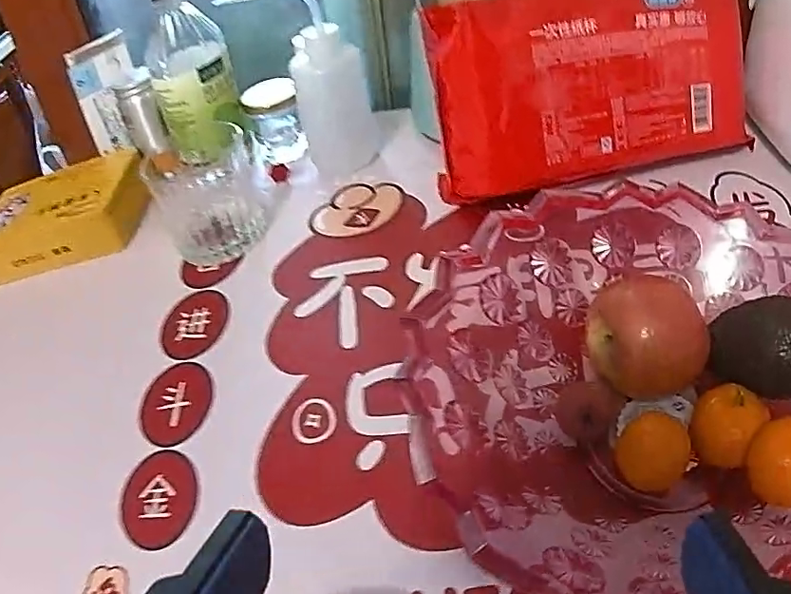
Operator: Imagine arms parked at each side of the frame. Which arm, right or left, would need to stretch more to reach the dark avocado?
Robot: left
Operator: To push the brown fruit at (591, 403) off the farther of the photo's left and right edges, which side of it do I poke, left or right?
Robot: right
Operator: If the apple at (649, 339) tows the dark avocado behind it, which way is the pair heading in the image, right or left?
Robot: left
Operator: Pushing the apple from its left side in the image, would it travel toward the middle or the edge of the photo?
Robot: the edge
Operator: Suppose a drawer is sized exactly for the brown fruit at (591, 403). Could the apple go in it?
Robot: no
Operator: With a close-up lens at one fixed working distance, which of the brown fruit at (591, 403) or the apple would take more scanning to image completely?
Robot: the apple
